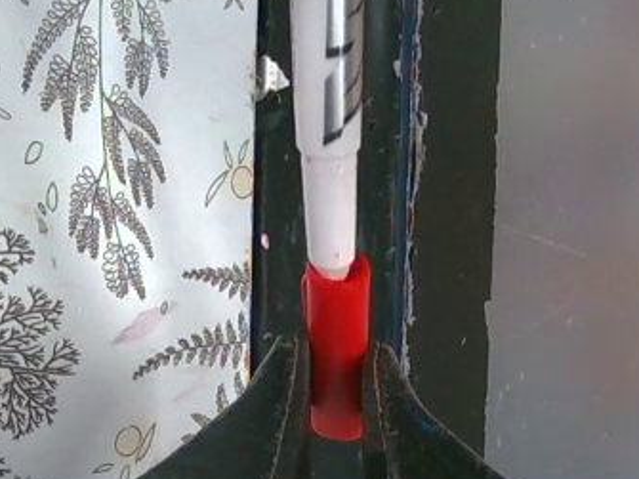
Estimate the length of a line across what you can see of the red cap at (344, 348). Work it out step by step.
Actual size ~ 1.0 cm
Edges: (312, 348), (367, 349)
Size in the image = sqrt((367 - 312)**2 + (349 - 348)**2) = 55 px
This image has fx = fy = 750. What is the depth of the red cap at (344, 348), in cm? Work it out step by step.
Depth = focal length * actual size / size in the image = 750 * 1.0 / 55 = 13.6 cm
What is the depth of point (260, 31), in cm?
20.9
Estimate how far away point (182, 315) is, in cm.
19.1
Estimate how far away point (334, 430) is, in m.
0.144
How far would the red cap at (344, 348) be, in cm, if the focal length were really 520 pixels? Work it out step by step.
Depth = focal length * actual size / size in the image = 520 * 1.0 / 55 = 9.5 cm
